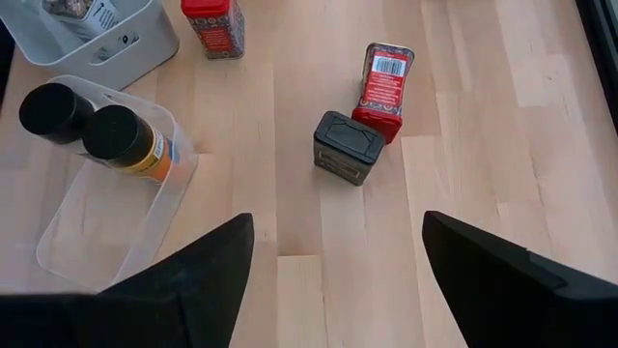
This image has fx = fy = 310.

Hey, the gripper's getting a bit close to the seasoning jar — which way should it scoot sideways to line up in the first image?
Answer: left
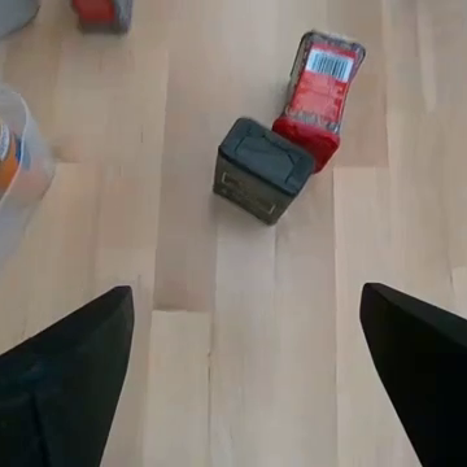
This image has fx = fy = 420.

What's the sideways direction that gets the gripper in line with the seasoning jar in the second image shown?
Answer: right
